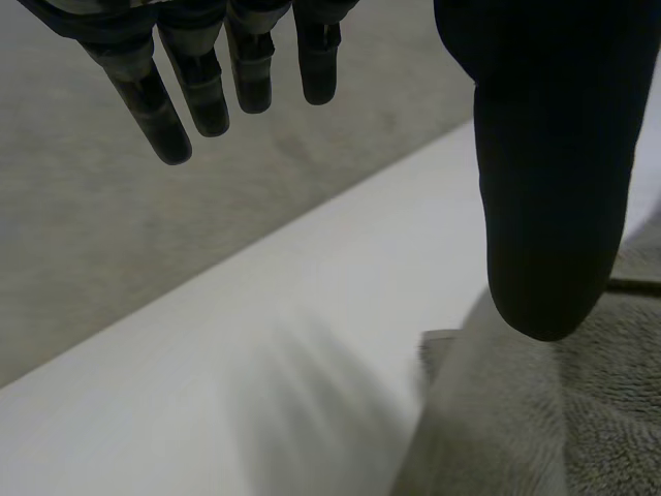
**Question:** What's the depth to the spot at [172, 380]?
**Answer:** 0.437 meters or so.

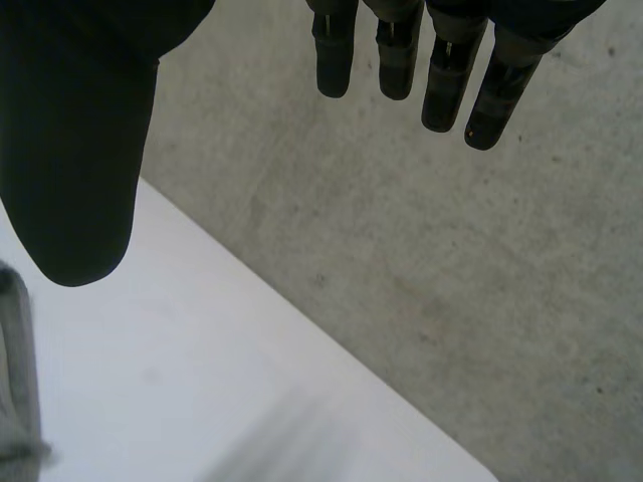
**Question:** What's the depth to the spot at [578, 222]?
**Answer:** 0.560 meters or so.

